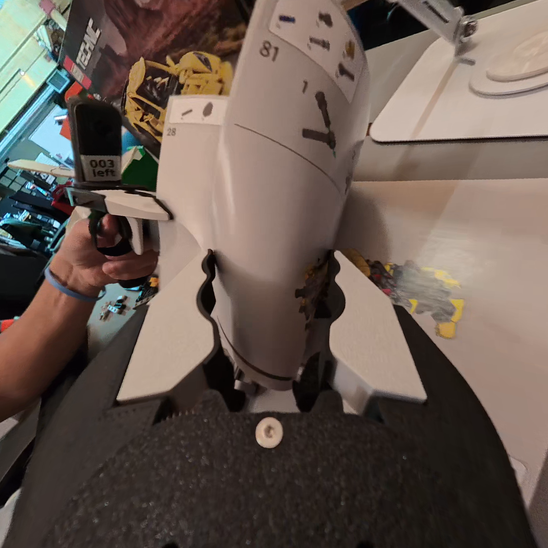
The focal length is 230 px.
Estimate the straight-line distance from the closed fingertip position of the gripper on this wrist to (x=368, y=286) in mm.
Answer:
70

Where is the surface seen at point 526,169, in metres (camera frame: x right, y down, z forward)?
(0.174, -0.072, 0.159)

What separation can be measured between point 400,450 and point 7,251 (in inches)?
141.58

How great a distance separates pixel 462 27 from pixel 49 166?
1670 millimetres

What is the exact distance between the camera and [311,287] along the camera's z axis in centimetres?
13.2

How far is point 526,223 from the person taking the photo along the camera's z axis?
0.143 meters

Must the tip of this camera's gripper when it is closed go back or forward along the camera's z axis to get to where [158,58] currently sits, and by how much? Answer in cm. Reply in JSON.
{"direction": "forward", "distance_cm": 14.2}

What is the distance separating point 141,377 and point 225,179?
3.61 inches

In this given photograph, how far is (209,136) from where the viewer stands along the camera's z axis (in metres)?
0.159

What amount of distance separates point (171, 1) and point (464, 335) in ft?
1.275

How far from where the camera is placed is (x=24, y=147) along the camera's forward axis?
170.36 inches

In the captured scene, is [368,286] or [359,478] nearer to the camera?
[359,478]

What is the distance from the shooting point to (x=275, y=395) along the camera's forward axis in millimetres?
185

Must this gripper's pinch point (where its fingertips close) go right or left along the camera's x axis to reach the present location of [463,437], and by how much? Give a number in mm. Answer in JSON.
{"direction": "right", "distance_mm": 44}

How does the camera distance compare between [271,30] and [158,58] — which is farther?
[158,58]

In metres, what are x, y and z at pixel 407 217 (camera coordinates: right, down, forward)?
(0.110, -0.047, 0.189)

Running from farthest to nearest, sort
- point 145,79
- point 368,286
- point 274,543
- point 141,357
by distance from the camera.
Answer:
point 145,79 → point 368,286 → point 141,357 → point 274,543

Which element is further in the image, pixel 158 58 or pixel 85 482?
pixel 158 58

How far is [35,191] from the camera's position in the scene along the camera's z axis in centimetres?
319.7

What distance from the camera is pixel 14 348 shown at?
332 mm

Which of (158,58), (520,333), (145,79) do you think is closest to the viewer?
(520,333)

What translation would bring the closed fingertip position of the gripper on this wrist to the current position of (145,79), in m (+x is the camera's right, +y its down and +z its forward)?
(-0.185, -0.267, 0.181)

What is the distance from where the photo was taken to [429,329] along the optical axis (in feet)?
0.477

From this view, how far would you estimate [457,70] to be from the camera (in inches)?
9.13

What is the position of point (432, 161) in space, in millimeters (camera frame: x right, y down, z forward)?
(140, -100, 204)

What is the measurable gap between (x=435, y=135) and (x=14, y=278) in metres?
1.657

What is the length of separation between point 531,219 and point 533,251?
2.3 cm
